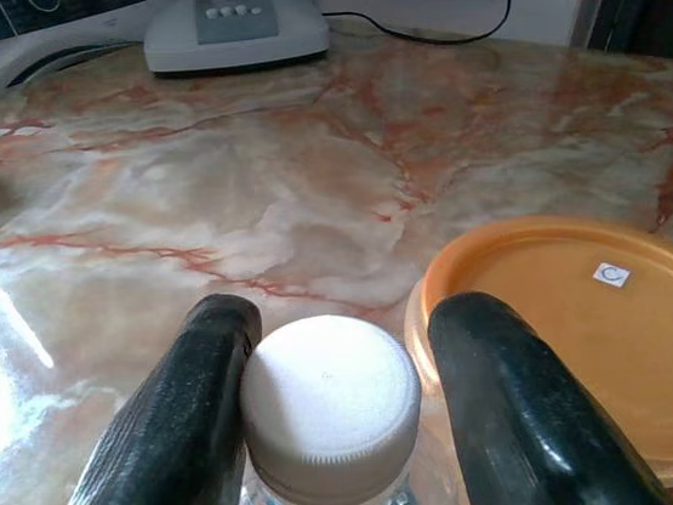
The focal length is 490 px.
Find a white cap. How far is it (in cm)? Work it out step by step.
Position in the image: (330, 389)
Edges: (243, 412), (418, 412)
Size in pixels = 418 - 243 = 175 px
Physical size ≈ 2.8 cm
Depth = focal length · physical size / size in pixels = 490 · 2.8 / 175 = 7.8 cm
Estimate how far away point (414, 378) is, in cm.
8.1
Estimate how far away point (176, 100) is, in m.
0.529
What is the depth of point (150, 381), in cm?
7.5
